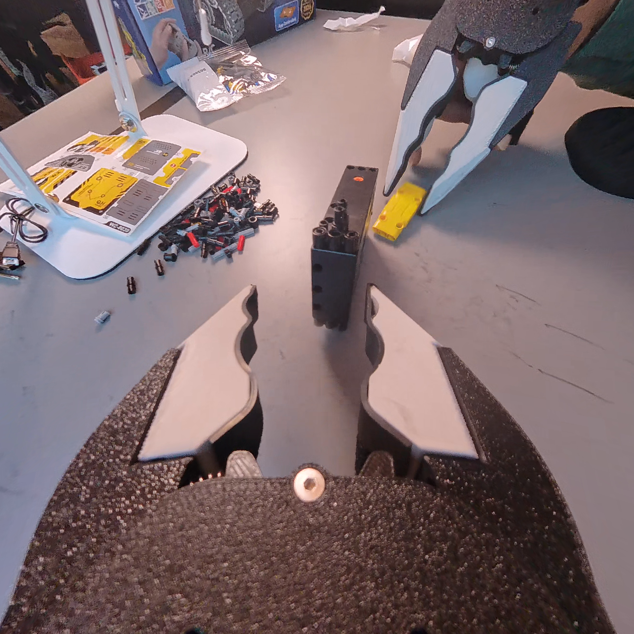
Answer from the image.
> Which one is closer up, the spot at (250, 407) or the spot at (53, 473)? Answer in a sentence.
The spot at (250, 407) is closer.
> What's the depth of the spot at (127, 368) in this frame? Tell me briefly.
Maybe 18.9 centimetres.
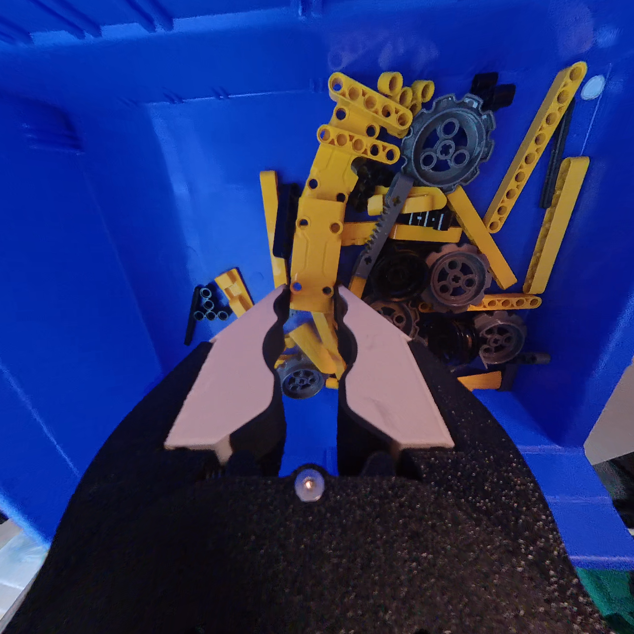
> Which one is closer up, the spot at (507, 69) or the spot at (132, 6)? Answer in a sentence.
The spot at (132, 6) is closer.
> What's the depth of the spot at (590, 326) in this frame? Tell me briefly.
Maybe 13.5 centimetres.
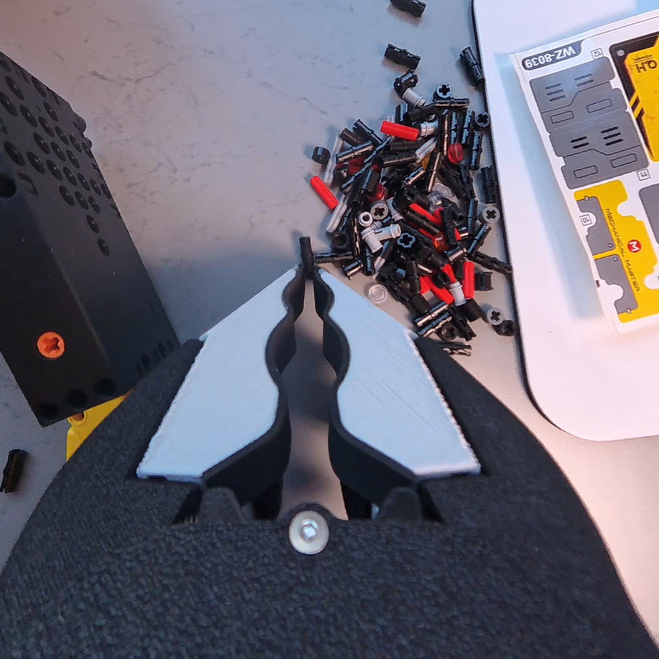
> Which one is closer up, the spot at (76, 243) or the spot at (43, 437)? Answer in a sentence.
The spot at (76, 243) is closer.
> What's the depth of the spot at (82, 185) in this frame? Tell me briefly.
Maybe 11.2 centimetres.
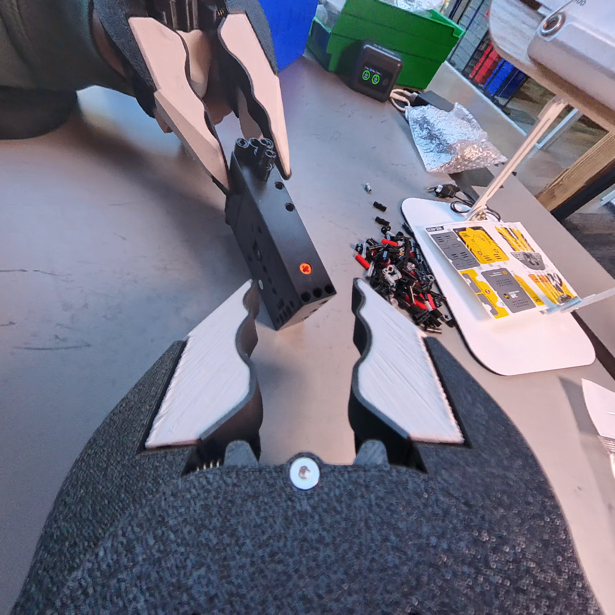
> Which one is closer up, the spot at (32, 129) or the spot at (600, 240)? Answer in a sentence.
The spot at (32, 129) is closer.
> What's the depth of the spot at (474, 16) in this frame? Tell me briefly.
Maybe 374.7 centimetres.
